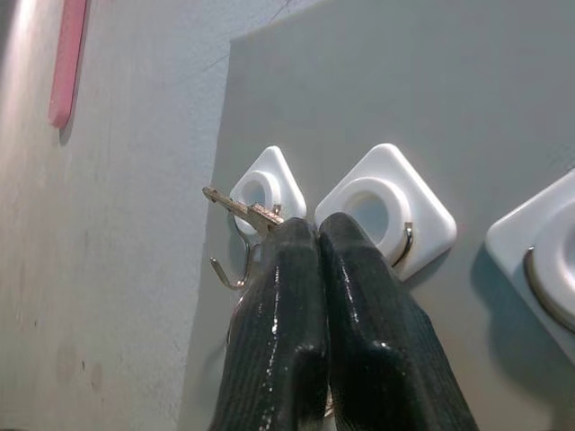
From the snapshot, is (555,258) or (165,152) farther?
(165,152)

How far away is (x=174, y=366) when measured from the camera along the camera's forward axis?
8.31 inches

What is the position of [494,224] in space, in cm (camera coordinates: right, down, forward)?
(5.2, 0.3, 9.2)

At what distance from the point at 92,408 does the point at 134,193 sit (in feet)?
0.585

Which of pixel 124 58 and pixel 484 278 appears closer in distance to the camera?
pixel 484 278

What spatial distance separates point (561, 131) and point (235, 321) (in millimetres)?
88

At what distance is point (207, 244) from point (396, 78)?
0.127 metres

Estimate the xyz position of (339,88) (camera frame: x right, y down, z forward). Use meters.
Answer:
(0.019, -0.047, 0.140)

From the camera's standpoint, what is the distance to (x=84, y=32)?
44.3 cm

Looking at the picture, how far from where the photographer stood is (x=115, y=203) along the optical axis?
305 millimetres

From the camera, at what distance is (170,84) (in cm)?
25.4

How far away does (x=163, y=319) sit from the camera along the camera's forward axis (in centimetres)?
22.6

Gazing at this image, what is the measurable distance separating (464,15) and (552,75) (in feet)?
0.107

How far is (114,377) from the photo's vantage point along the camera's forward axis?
0.272 meters

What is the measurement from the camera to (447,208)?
105 mm

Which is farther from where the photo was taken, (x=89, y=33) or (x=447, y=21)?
(x=89, y=33)

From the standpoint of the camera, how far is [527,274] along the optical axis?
0.083 metres
